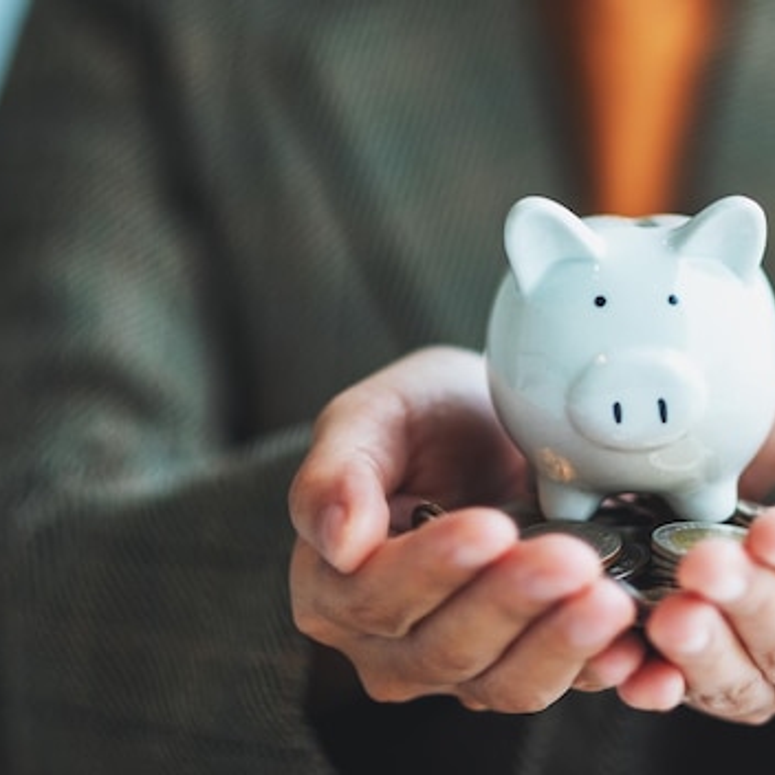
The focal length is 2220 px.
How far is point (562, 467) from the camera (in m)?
0.56
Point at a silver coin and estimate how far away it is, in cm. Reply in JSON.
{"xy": [582, 533], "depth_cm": 54.1}
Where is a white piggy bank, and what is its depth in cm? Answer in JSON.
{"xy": [637, 353], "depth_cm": 54.2}
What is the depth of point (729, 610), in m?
0.51
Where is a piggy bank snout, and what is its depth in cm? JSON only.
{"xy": [637, 399], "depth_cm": 54.1}
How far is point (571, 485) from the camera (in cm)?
56.8
